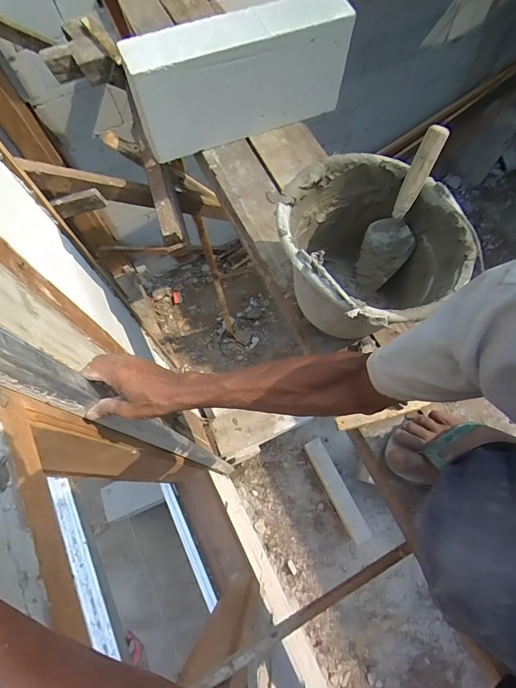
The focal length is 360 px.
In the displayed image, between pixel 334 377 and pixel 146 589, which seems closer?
pixel 334 377

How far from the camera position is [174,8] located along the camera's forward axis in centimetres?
109.6

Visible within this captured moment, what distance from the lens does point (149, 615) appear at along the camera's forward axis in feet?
7.47

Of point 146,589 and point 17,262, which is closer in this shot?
point 17,262

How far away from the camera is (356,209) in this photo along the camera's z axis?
2.110 feet

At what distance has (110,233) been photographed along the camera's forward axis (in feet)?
8.13

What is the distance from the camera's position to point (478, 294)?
29.0 centimetres

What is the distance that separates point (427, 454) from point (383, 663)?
7.780ft

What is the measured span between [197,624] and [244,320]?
207.6 cm

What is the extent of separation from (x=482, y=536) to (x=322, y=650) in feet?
8.47

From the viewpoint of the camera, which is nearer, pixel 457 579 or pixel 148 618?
pixel 457 579

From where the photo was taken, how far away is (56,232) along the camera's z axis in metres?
1.06

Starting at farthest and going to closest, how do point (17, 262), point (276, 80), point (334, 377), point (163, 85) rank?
point (276, 80) → point (163, 85) → point (17, 262) → point (334, 377)

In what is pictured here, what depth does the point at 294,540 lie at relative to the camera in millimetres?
2345

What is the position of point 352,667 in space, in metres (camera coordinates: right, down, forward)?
(0.554, 1.905, 2.143)

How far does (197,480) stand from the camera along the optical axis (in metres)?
1.42

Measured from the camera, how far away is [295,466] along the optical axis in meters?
2.45

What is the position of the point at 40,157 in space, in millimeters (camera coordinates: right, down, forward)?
(-1069, -918, 1789)

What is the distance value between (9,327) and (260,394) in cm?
32.0

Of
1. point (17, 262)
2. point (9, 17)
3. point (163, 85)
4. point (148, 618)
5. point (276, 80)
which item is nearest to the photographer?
point (17, 262)

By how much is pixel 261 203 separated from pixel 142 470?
74.4 centimetres

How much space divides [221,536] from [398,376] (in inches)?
48.08

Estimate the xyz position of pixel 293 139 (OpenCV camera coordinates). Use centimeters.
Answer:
(8.2, -48.0, 85.3)
